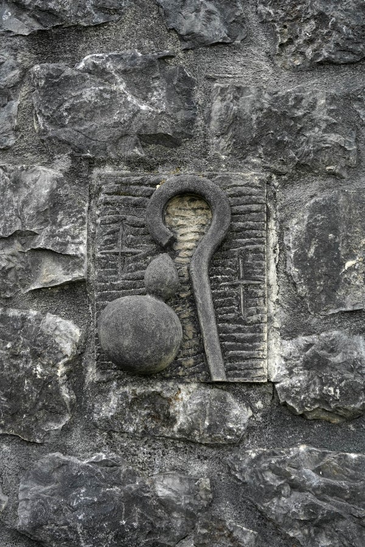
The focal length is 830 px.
Tell me how far into the scene the grey stone block seen at x=114, y=103 sits, measured from the camera. [metres] Roughly is fine.
1.6
Checking: how far is the spot at pixel x=74, y=114 from my camera right now (metres)? Roughly is fine.
1.6
Is the dark stone block seen at x=224, y=269 less than 2.9m out from the lens? Write 1 for yes and 0 for no.
1
What's the depth of the small stone sphere seen at x=140, y=333 in this frame (metres)? Roughly is fine.
1.4
Need depth of the spot at pixel x=361, y=191 from the camera. [metres] Roughly is fine.
1.6
Say how far the grey stone block seen at x=114, y=103 is from the small stone sphere seen at x=140, y=333. [metres] Roughly is fine.
0.5
Report the point-to-point distance between the spot at pixel x=361, y=191 and the spot at pixel x=118, y=338. [metres] Roughly is fine.
0.5
Is the spot at pixel x=118, y=338 more than 0.6m from where the picture was taken? Write 1 for yes and 0 for no.
1
